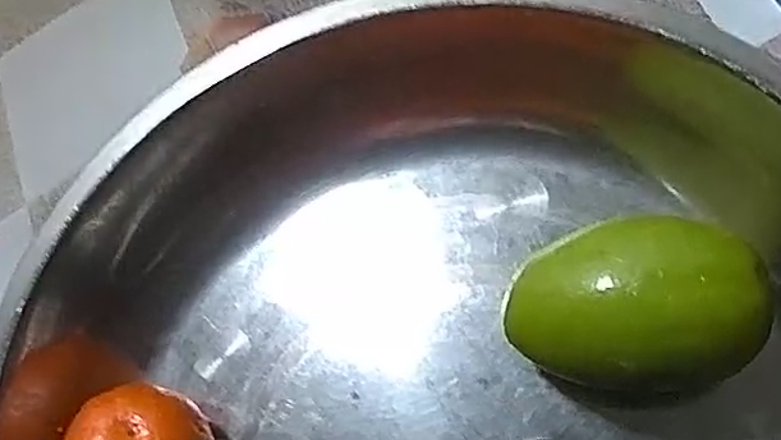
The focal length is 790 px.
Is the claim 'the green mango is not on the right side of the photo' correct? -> No
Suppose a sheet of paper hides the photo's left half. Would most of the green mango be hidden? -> No
